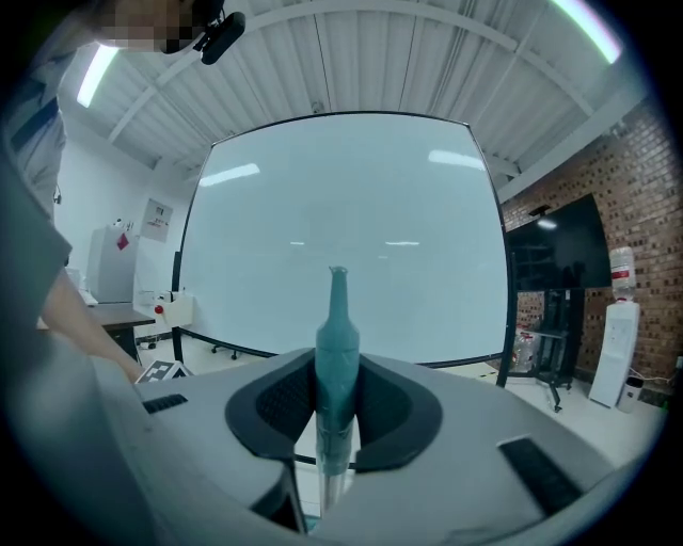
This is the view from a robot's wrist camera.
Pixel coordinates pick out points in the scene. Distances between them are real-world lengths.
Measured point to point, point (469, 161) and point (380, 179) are 14 inches apart.
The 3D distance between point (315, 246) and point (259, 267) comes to 7 inches.
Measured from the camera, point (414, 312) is 15 inches away.
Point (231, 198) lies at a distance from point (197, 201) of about 8 inches.
